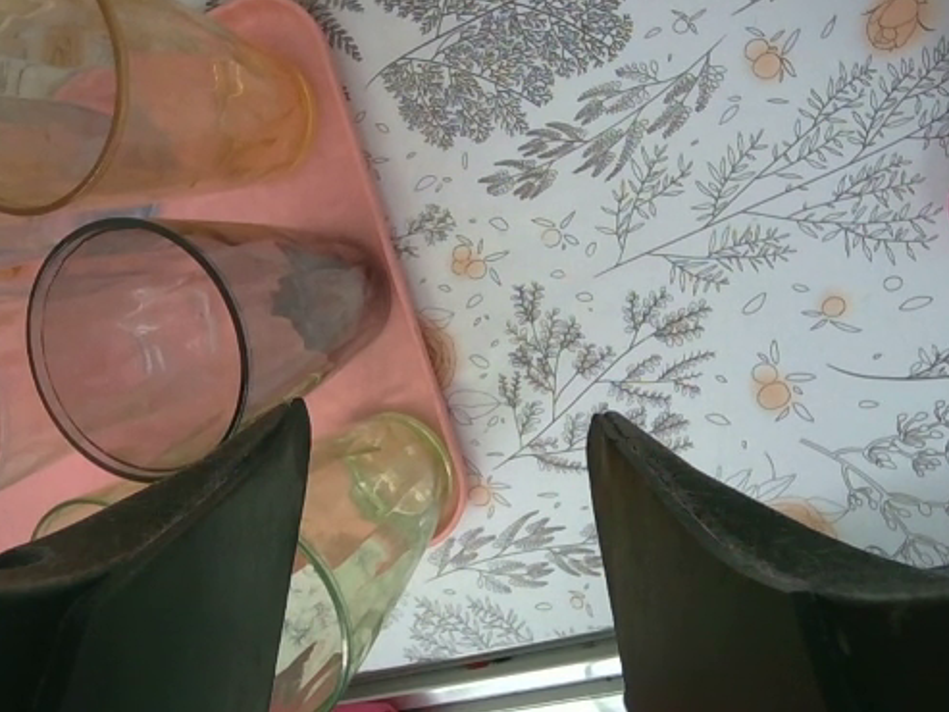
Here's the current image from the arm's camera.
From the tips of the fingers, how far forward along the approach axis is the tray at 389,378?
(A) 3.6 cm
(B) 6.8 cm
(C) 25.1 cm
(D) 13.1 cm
(D)
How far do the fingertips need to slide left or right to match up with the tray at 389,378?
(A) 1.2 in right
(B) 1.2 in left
(B)
